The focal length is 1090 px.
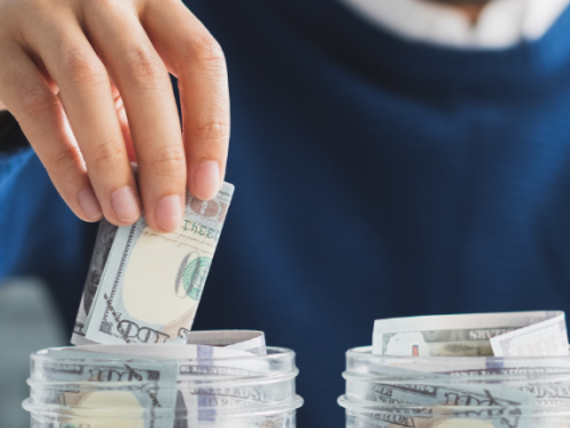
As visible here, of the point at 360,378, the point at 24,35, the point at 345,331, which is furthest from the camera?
the point at 345,331

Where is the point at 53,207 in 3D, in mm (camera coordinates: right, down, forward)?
(-257, -7, 1220)

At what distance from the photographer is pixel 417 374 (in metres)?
0.48

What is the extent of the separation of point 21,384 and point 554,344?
231 cm

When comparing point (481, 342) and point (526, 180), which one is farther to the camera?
point (526, 180)

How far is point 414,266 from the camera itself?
128cm

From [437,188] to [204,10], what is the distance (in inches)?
15.3

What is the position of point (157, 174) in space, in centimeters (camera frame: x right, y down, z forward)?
(-6, -2, 54)

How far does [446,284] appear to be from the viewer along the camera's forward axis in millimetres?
1278

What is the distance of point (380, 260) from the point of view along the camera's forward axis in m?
1.28

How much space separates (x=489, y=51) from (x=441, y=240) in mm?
242

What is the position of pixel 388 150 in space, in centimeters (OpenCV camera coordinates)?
(12, -8, 131)

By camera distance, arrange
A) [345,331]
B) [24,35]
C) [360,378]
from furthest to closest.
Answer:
[345,331], [24,35], [360,378]

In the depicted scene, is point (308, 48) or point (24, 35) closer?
point (24, 35)

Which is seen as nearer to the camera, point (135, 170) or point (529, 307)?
point (135, 170)

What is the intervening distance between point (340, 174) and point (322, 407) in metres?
0.29

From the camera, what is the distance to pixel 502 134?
131 cm

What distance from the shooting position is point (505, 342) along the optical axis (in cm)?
51

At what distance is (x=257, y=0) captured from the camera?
143 centimetres

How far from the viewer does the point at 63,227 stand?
4.11 feet

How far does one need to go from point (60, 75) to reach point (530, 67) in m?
0.89

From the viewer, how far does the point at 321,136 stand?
1335 millimetres

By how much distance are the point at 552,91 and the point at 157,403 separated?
3.26 ft
